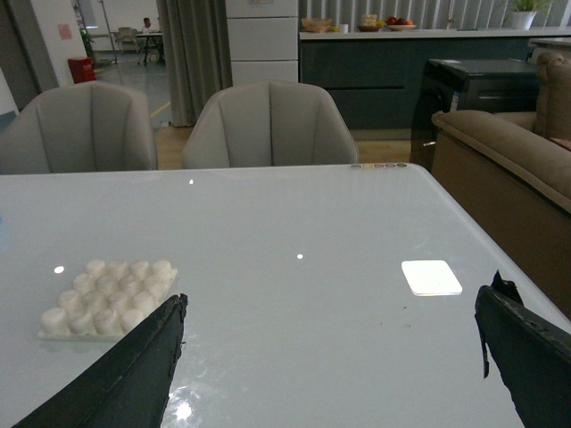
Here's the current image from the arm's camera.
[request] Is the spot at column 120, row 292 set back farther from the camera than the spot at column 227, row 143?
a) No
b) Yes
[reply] a
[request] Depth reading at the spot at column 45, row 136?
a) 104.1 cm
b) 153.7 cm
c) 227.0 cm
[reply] a
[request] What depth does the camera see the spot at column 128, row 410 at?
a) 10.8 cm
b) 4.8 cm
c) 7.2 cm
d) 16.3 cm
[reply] c
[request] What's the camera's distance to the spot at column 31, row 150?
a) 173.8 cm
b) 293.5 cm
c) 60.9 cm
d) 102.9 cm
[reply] d
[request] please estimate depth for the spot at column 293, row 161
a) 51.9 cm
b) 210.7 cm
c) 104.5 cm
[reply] c
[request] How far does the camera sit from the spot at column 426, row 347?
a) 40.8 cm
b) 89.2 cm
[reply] a
